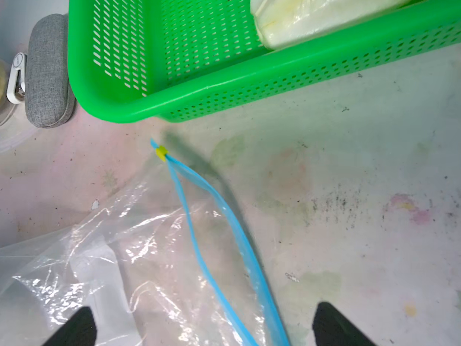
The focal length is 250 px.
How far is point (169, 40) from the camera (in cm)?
31.0
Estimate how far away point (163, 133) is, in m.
0.291
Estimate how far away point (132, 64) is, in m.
0.277
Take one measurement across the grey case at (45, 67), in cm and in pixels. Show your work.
True span ≈ 15.8 cm
Opposite edges: (41, 19), (52, 127)
Apparent span = √((52 - 41)² + (127 - 19)²) = 109 px
